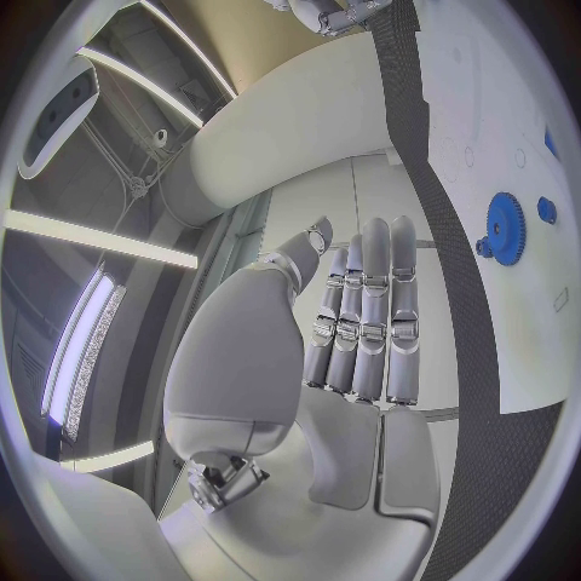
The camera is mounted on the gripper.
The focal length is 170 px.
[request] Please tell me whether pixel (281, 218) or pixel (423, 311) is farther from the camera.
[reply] Pixel (281, 218).
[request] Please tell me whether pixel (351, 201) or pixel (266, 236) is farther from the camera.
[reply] Pixel (266, 236).
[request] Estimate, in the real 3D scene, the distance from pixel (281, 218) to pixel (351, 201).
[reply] About 0.61 m.
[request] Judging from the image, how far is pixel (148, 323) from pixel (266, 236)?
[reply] About 1.48 m.
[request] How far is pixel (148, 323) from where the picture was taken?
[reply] About 1.36 m.
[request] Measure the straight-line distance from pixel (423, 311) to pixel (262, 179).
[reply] About 1.48 m.
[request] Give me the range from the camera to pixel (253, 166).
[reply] About 1.23 m.
